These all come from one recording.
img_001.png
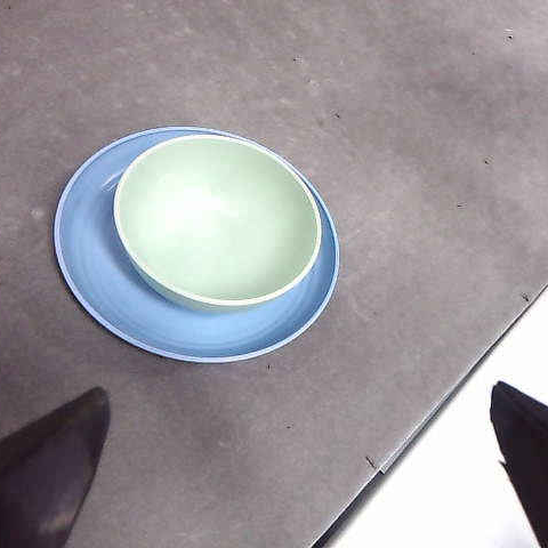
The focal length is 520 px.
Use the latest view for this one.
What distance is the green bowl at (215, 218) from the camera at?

404 millimetres

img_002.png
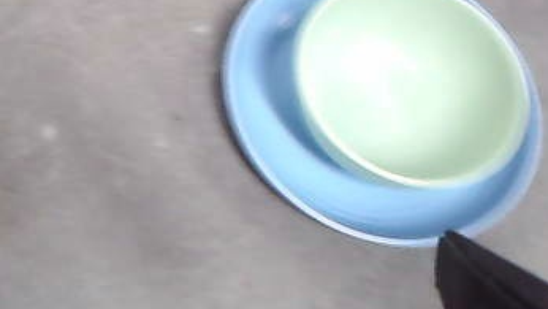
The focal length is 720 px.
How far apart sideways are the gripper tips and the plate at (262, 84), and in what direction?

right 56 millimetres

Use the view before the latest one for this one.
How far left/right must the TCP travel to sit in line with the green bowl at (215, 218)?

left 69 millimetres

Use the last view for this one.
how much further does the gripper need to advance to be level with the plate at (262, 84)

333 millimetres

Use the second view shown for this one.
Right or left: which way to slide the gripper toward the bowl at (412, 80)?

right

